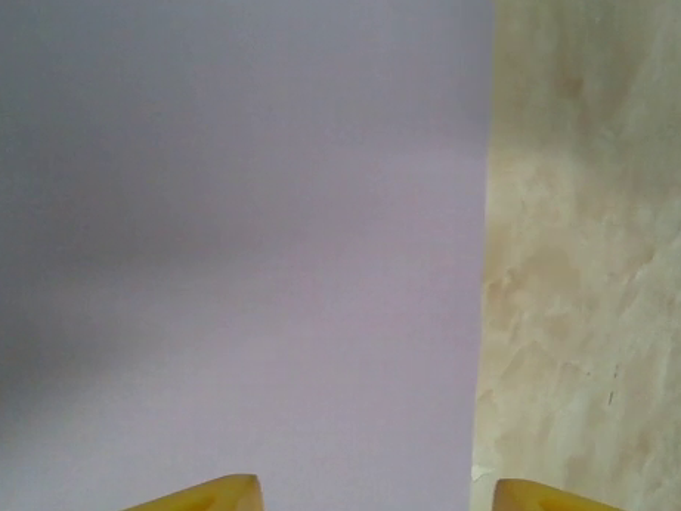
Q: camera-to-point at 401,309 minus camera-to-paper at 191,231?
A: 4.6 centimeters
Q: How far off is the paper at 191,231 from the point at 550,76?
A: 15.4 centimeters
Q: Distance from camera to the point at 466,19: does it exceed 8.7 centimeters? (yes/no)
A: yes
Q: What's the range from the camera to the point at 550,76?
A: 21.5 centimeters
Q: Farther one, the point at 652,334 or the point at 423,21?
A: the point at 652,334
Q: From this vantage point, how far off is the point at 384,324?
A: 16.7 centimeters
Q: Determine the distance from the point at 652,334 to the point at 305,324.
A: 24.6 centimeters
